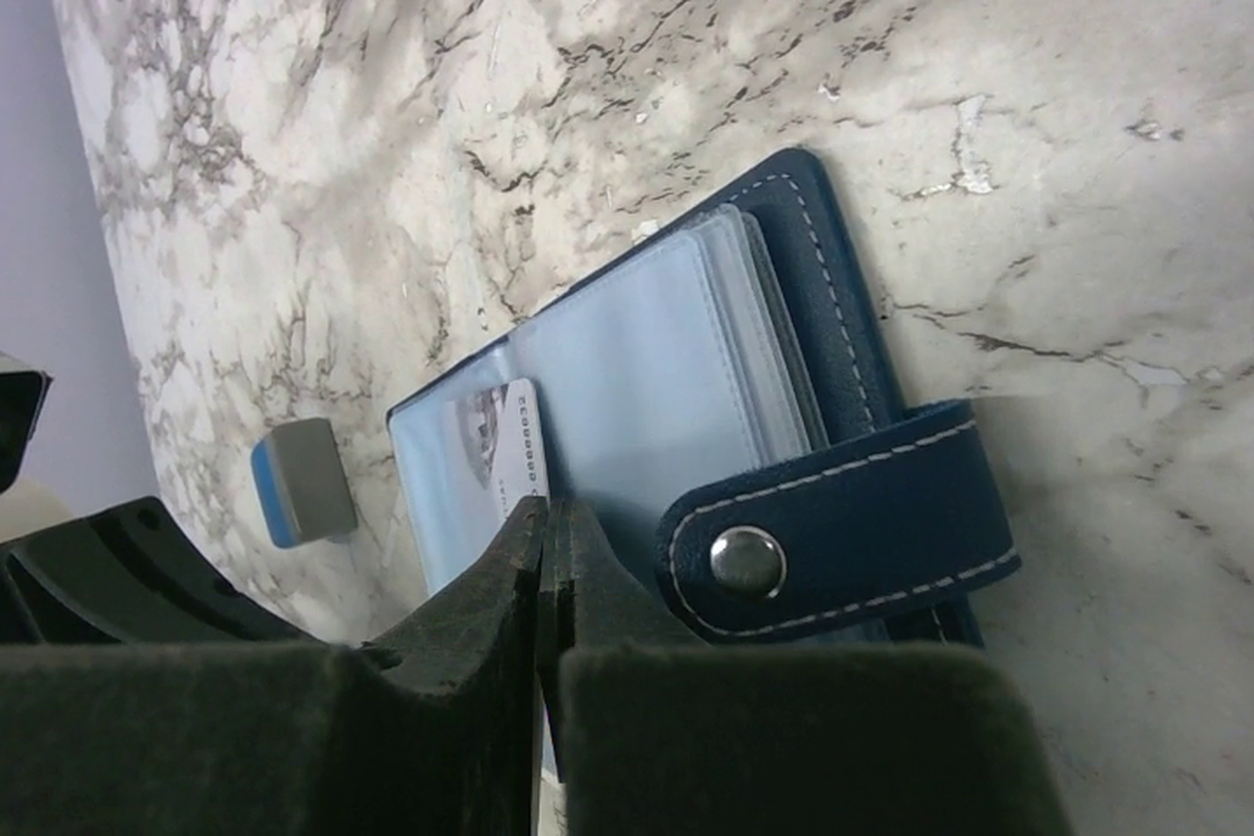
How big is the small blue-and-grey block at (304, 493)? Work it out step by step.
Real size ≈ 4.2 cm
Edge pixels: (286, 425), (316, 538)
Size in pixels = √((316 − 286)² + (538 − 425)²) = 117 px
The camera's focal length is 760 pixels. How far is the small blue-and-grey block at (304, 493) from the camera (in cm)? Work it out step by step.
Distance from the camera = focal length × real size / size in pixels = 760 × 4.2 / 117 = 27.3 cm
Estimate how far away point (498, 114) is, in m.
0.17
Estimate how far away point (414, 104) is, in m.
0.19
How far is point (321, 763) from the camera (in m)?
0.03
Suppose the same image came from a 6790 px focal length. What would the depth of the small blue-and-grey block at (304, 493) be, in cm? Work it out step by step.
Distance from the camera = focal length × real size / size in pixels = 6790 × 4.2 / 117 = 243.7 cm
